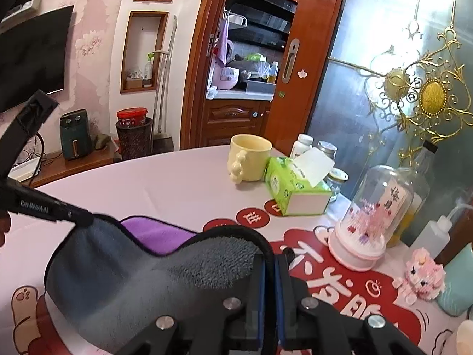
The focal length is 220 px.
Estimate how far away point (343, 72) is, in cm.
48.5
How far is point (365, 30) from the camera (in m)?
0.393
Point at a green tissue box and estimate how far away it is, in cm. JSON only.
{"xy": [292, 192], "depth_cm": 39.0}
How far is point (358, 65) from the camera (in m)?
0.450
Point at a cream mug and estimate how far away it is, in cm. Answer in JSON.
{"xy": [249, 153], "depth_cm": 43.8}
